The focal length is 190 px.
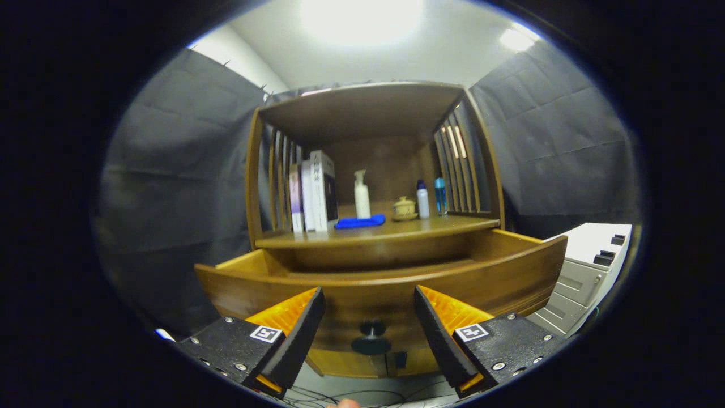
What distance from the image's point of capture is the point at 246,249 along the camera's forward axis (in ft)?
2.899

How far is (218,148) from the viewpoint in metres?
0.775

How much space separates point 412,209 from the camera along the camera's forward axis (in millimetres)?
554

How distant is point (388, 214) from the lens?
2.221 ft

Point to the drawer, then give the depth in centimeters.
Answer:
[385, 286], 14.7 centimeters

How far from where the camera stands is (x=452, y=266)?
15.22 inches

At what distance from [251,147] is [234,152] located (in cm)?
83.7

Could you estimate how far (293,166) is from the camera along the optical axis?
0.539 meters

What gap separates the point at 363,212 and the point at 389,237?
0.854ft

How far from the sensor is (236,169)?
0.900m

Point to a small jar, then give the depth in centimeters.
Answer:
[404, 207], 55.1 centimeters

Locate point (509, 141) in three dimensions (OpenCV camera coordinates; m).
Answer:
(0.937, -0.526, 0.867)

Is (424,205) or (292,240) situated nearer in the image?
(292,240)

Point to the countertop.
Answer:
[379,234]

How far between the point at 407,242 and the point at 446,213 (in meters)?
0.217

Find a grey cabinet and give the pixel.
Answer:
(589, 272)

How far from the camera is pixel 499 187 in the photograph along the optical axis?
30.0 cm

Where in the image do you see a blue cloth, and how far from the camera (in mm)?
(360, 221), 531 mm

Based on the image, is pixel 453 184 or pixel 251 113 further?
pixel 251 113

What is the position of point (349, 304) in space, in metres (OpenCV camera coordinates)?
(-0.016, 0.097, 0.151)

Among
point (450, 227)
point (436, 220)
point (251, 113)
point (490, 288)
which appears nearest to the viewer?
point (490, 288)

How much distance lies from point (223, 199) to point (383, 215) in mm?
875

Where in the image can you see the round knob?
(371, 328)
